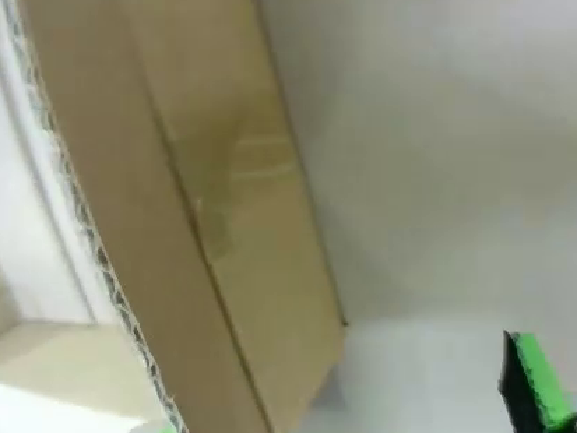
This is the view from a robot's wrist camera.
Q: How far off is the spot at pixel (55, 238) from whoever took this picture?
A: It's about 380 mm away.
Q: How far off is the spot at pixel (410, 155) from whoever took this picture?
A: It's about 243 mm away.
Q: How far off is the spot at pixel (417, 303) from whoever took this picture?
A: It's about 271 mm away.
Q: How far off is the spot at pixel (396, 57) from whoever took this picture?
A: It's about 228 mm away.
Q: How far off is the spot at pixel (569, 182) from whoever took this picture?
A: It's about 212 mm away.
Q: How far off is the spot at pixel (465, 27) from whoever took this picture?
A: It's about 209 mm away.
